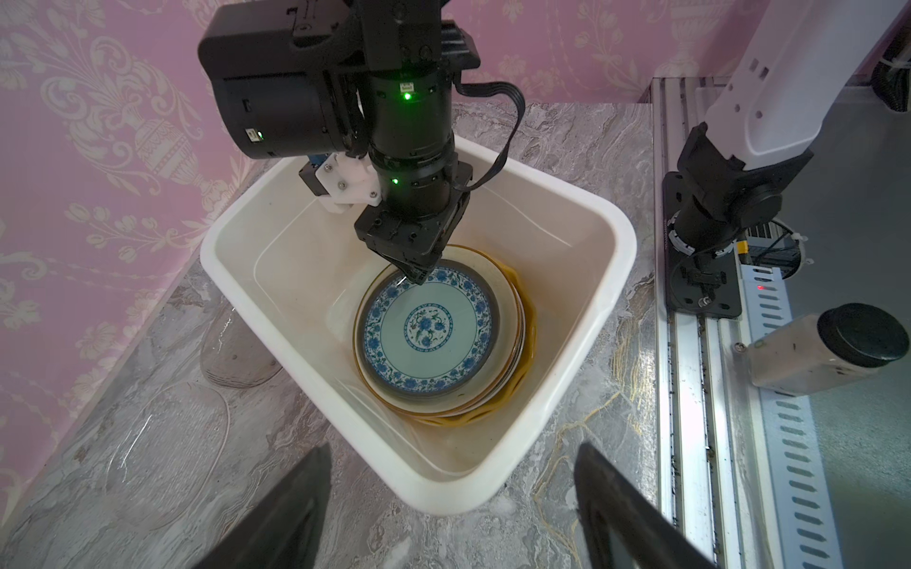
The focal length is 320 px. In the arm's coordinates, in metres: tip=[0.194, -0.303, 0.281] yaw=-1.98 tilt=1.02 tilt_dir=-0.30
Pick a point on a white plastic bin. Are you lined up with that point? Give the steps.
White plastic bin: at (439, 494)
Going straight down, the gripper lands at: (480, 471)
Gap right in the picture ≈ -0.023 m
Gap up in the picture ≈ -0.010 m
Picture right, in the arm's axes = (cos(yaw), sin(yaw)) = (cos(-1.98), sin(-1.98)) = (-0.398, -0.917)
Picture up, in the arm's axes = (-sin(yaw), cos(yaw)) = (0.917, -0.398)
Move = gap right · picture right + gap up · picture up = -0.023 · (-0.398, -0.917) + (-0.010) · (0.917, -0.398) = (0.000, 0.025) m
Goal = tip + move = (0.194, -0.303) + (0.000, 0.025) = (0.194, -0.278) m
Length of the move = √(0.000² + 0.025²) = 0.025 m
Lined up (within 0.02 m)? 0.025 ≥ 0.02, so no
